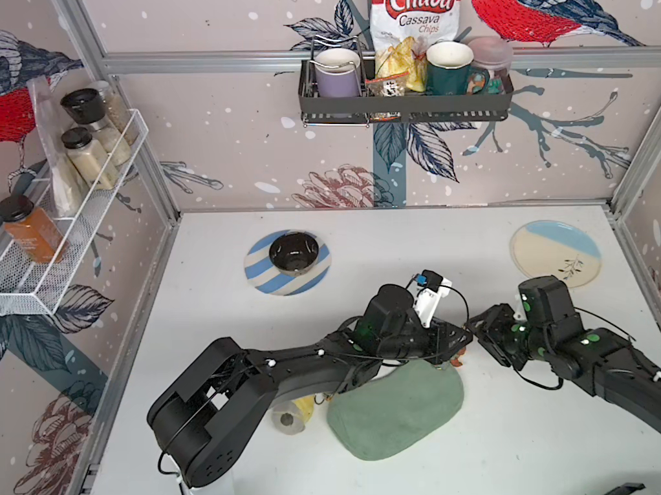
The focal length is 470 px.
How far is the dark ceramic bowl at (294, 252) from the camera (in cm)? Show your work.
Edge pixels: (269, 252), (319, 252)
Physical size: about 11.6 cm
Apparent size = 319 - 269 = 50 px
Depth = focal length * physical size / apparent size = 470 * 11.6 / 50 = 109.0 cm
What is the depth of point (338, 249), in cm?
112.2
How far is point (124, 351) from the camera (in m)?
1.036
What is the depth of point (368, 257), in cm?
112.8
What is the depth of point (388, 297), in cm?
70.1
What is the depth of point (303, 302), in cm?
105.9
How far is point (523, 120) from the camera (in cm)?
112.4
